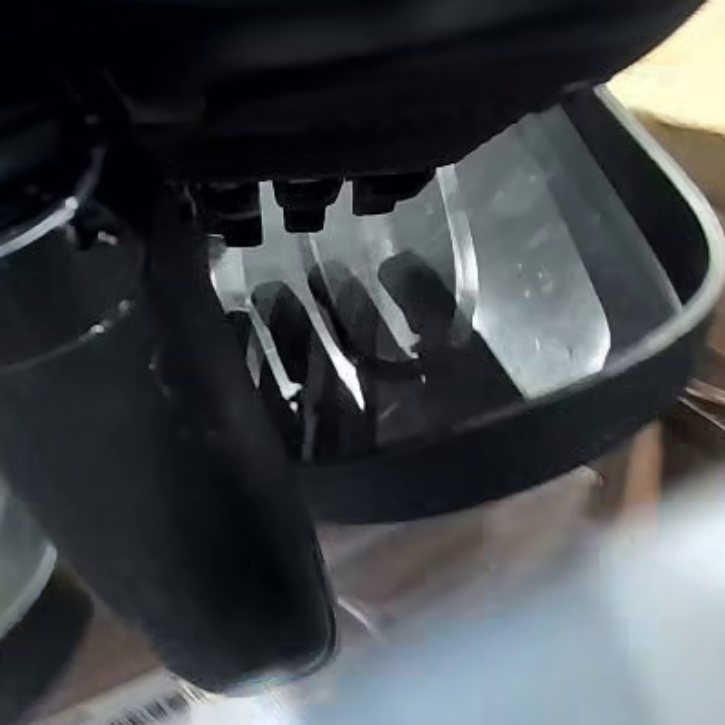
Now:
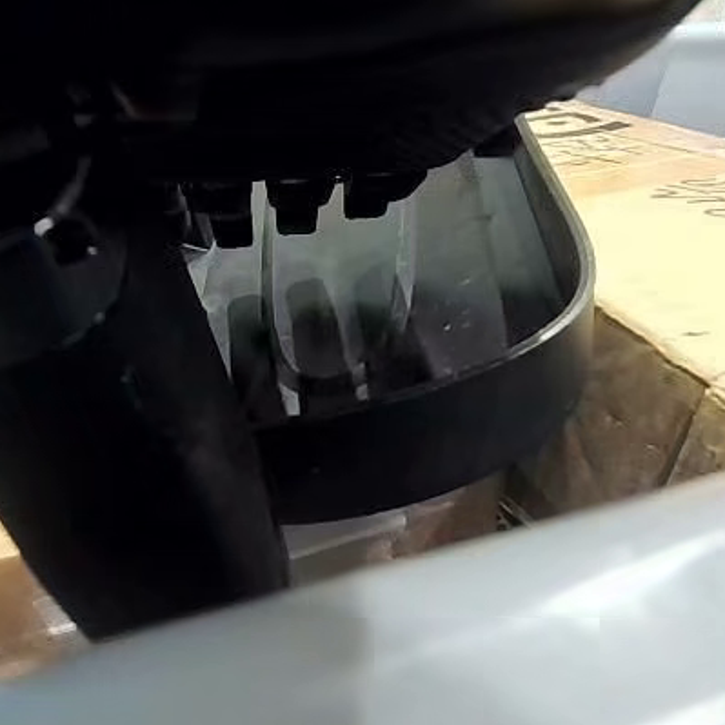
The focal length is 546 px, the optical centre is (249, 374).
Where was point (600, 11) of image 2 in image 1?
on the gripper
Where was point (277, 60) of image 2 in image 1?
on the gripper
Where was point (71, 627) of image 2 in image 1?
hidden
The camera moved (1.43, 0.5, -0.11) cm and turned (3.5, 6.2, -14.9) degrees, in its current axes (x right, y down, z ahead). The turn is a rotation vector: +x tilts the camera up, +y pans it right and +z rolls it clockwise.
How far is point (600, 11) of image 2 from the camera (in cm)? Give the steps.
Match in image 1: it moves with the camera, so can't triangulate
Estimated depth ≈ 4.7 cm
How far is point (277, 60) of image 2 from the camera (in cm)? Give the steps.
Match in image 1: it moves with the camera, so can't triangulate
Estimated depth ≈ 5.0 cm
